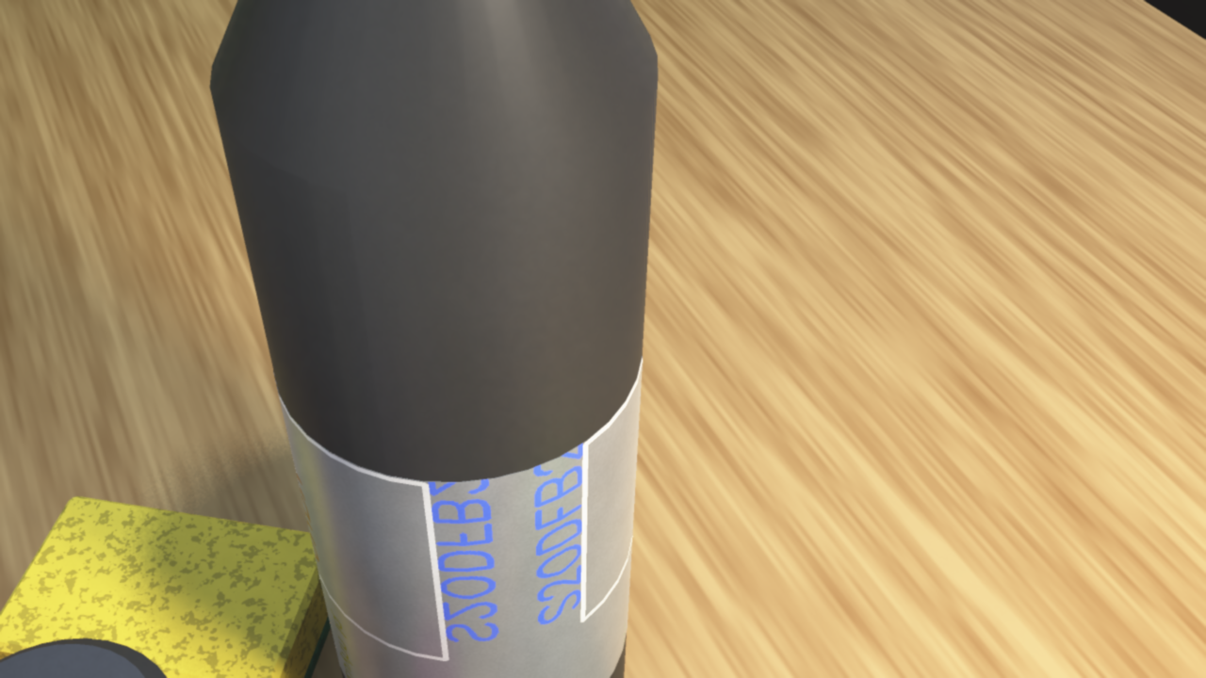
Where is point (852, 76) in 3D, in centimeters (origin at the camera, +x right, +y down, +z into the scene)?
(13.2, -13.9, 68.3)

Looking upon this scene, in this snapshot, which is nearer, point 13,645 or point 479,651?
point 479,651

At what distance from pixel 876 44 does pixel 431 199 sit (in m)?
0.533

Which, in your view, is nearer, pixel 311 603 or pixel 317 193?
pixel 317 193

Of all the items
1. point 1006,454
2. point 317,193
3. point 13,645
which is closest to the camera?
point 317,193

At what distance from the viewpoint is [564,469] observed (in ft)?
0.943

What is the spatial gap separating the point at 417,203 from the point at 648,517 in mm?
262

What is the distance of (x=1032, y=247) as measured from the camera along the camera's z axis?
58.3 cm

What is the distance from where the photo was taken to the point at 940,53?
701 millimetres

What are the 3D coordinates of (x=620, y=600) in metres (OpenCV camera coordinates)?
(0.005, 0.072, 0.356)

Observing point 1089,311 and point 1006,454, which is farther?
point 1089,311

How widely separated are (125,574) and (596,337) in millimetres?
219

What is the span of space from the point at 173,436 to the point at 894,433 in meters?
0.277

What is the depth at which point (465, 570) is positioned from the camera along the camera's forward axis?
0.300 meters

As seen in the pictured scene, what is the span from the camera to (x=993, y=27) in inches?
28.42

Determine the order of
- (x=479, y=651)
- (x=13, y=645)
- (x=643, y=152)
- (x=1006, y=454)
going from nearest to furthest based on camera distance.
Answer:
(x=643, y=152) < (x=479, y=651) < (x=13, y=645) < (x=1006, y=454)

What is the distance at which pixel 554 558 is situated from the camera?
12.12 inches

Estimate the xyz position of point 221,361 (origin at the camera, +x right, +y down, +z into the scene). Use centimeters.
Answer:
(-15.4, 0.9, 52.1)

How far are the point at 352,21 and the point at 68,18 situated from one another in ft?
1.863

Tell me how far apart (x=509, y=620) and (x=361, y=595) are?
1.47 inches

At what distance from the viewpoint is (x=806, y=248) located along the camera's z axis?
1.901 feet

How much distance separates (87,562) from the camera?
411 millimetres

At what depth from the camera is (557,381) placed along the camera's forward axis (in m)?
0.267
